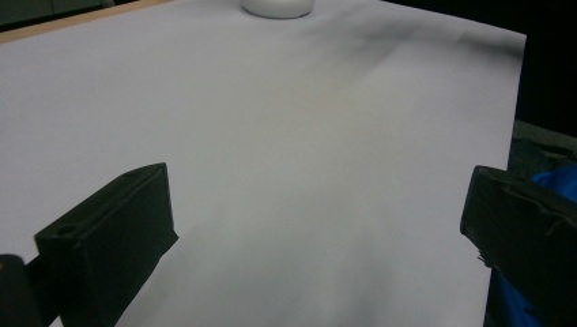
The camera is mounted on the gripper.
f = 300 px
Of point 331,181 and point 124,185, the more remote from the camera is point 331,181.
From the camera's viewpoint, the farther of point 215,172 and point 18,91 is point 18,91.
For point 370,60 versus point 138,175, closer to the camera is point 138,175.
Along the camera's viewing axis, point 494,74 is 35.0cm out.
